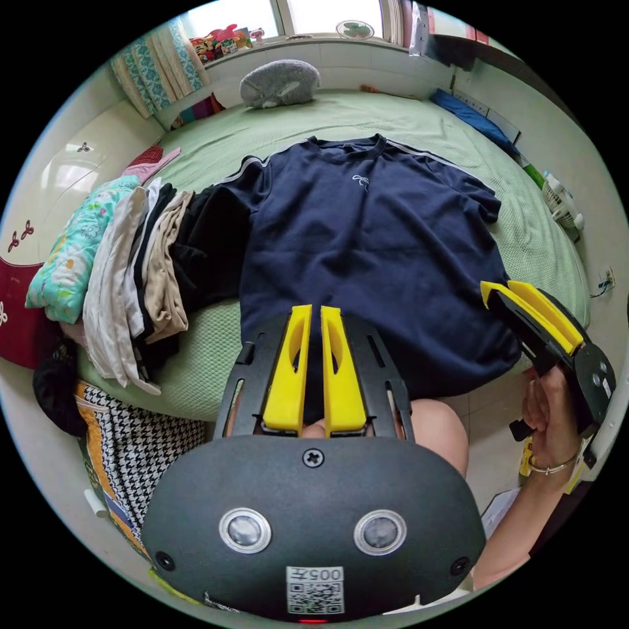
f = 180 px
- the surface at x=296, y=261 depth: 32.9cm
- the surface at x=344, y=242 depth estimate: 33.6cm
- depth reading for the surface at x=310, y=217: 35.2cm
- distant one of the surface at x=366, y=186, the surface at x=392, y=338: the surface at x=366, y=186
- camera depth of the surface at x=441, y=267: 30.9cm
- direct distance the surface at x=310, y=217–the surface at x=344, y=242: 9.5cm
